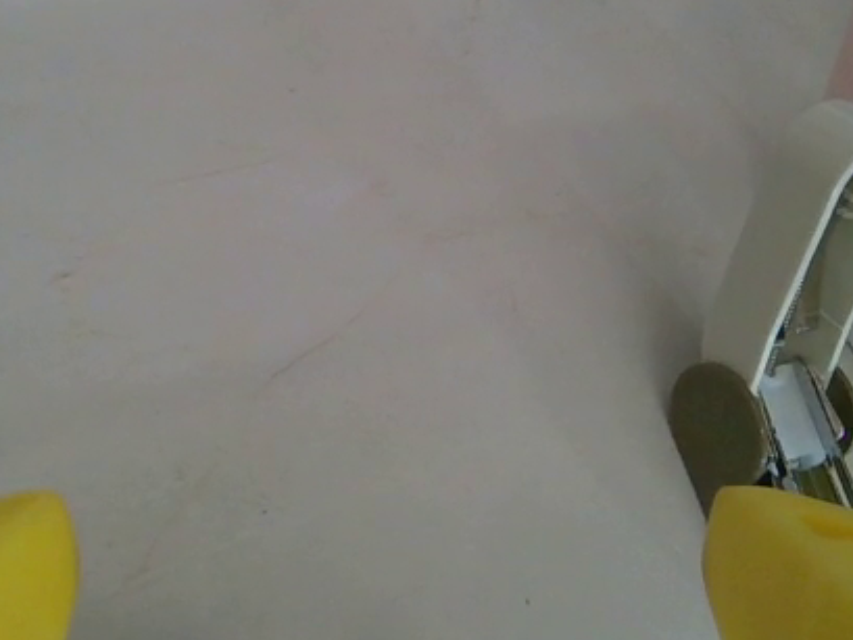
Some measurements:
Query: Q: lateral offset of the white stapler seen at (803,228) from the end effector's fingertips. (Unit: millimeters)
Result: right by 73 mm
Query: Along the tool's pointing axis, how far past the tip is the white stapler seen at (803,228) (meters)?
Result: roughly 0.061 m
